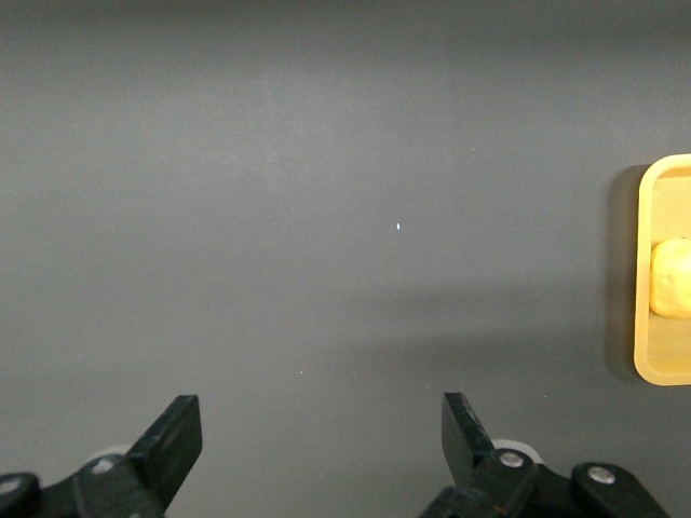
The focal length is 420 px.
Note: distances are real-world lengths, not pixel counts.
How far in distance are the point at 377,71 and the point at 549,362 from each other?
0.405 m

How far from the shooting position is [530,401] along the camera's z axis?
0.525 metres

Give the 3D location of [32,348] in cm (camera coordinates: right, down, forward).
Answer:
(-41.1, 11.0, 54.0)

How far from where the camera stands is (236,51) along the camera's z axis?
47.5cm

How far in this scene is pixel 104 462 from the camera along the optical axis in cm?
10.6

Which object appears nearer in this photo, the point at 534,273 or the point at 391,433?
the point at 534,273

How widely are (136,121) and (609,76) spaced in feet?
1.787

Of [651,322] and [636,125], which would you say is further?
[651,322]

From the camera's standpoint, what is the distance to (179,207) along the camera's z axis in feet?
1.655

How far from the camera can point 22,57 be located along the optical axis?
485mm

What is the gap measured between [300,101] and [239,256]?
0.196m

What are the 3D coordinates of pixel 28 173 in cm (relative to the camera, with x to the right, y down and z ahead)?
(-39.0, -11.0, 50.5)

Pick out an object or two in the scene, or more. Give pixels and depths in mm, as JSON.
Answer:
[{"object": "potato", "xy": [675, 276], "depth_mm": 456}]

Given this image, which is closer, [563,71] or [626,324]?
[563,71]

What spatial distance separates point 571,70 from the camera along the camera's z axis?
1.523ft

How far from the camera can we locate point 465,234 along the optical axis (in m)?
0.496

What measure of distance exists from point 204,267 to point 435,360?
0.309 metres

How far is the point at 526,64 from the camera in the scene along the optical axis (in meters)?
0.465
